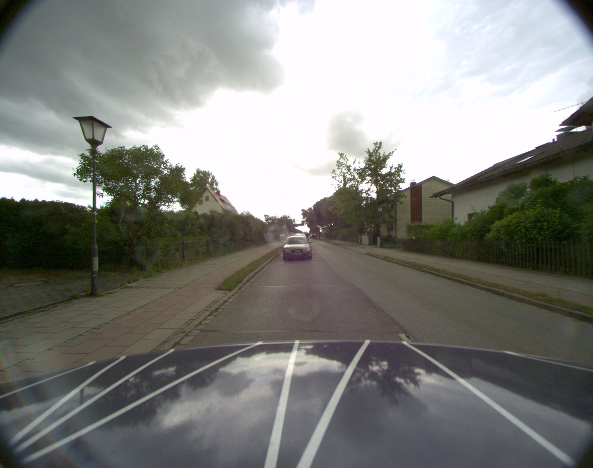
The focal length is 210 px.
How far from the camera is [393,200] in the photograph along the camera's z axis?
2542cm

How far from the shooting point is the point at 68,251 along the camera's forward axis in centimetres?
799

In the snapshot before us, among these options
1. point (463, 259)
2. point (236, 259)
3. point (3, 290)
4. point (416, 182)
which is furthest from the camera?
point (416, 182)

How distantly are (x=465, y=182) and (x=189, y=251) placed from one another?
21.0 metres

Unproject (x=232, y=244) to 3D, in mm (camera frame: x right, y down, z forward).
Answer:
(-5300, 657, 17013)

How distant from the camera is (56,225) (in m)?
7.89

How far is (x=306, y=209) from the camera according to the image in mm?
68948

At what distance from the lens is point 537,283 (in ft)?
19.9

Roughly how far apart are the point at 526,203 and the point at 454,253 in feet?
11.6

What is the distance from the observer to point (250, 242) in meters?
21.9

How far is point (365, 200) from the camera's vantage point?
3013 centimetres

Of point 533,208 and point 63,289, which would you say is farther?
point 533,208

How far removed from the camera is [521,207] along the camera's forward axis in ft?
26.8

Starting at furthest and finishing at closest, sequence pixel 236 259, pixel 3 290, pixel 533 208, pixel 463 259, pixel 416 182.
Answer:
pixel 416 182
pixel 236 259
pixel 463 259
pixel 533 208
pixel 3 290

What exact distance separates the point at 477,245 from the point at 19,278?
17.5m

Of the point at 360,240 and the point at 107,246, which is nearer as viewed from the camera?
the point at 107,246

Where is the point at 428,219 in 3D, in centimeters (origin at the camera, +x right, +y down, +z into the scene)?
(1715, -222, 2721)

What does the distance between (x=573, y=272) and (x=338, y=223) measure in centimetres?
4950

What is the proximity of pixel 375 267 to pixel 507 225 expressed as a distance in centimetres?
509

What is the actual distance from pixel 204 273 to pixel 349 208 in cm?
2058

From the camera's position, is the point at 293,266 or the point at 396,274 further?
the point at 293,266

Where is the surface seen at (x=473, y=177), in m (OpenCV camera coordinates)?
(14.61, -4.86, 17.29)

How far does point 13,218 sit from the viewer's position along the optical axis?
8009 millimetres
